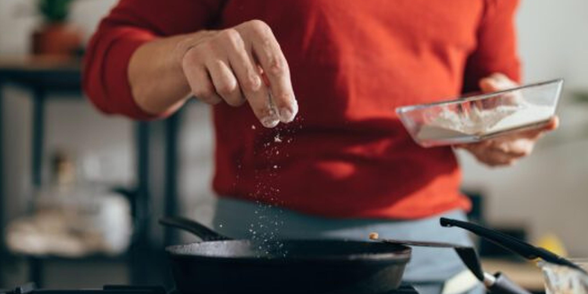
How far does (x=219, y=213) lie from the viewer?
1027mm

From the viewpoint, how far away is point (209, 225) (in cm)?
231

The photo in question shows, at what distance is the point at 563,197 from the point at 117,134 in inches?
66.9

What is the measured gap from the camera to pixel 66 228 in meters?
2.62

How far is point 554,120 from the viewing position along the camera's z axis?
939mm

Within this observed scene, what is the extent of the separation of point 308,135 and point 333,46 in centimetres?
11

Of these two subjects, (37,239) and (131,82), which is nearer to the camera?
(131,82)

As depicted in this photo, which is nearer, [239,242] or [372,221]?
[239,242]

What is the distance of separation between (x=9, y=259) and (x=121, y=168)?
1.74 ft

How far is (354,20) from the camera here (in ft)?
3.17

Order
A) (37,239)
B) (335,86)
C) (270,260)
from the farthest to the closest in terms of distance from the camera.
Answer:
(37,239) → (335,86) → (270,260)

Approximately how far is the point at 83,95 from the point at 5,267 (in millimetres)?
687

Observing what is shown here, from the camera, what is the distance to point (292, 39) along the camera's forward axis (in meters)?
0.95

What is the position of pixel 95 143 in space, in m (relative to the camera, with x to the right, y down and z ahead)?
(-0.75, -0.01, 2.99)

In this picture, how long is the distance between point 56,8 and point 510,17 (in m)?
1.96

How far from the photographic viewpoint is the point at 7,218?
303 cm

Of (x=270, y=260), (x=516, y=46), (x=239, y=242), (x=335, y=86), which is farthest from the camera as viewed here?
(x=516, y=46)

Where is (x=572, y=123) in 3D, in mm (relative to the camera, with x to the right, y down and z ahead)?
(1049, -88, 2945)

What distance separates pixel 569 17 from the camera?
2.95 metres

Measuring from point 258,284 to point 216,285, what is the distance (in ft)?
0.12

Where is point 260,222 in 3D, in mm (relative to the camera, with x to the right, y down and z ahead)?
(-40, 91, 947)

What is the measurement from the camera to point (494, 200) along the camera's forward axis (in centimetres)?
296

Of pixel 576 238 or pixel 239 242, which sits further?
pixel 576 238
